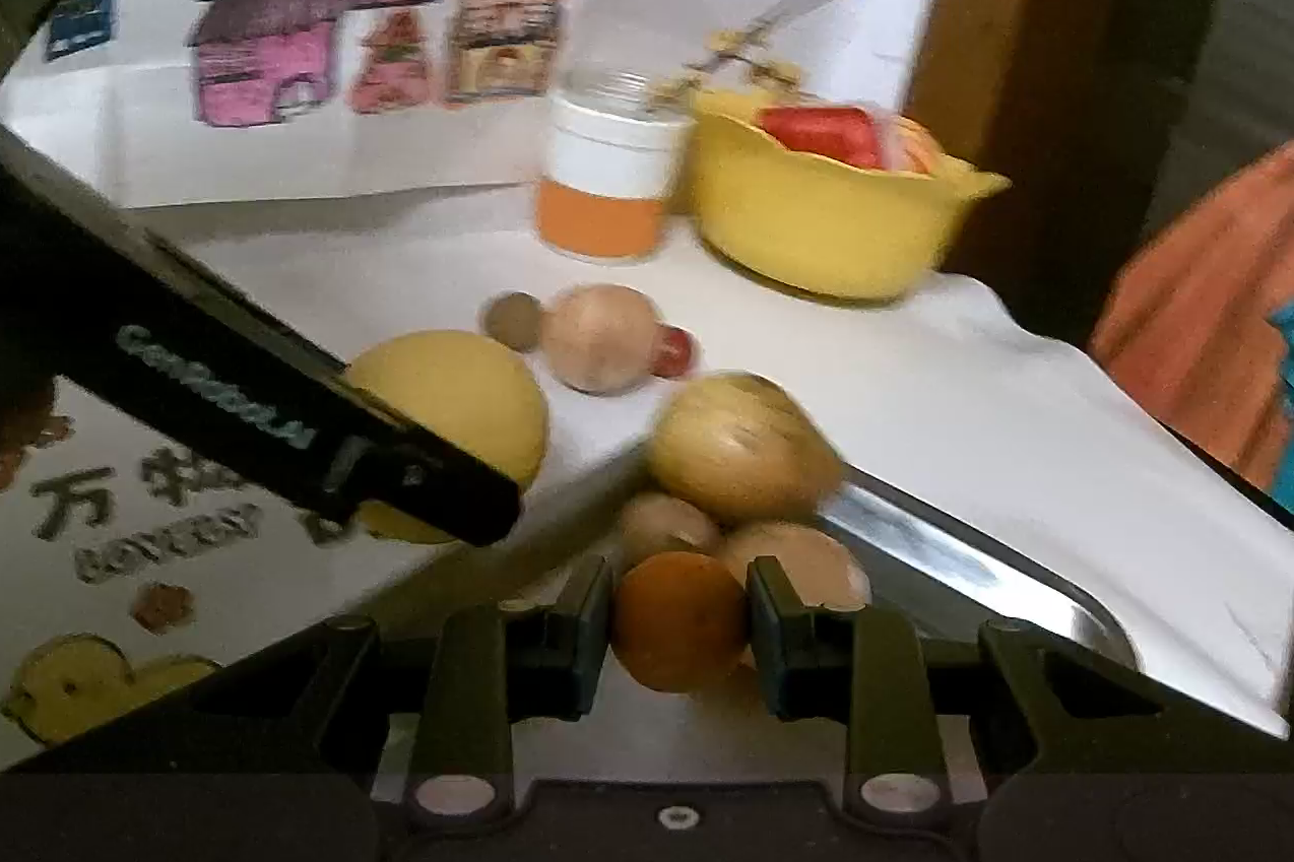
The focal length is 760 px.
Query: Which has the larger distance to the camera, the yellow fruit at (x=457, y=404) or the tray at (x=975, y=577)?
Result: tray
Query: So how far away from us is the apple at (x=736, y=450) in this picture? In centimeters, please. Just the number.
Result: 24.4
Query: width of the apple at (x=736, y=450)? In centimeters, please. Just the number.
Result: 6.6
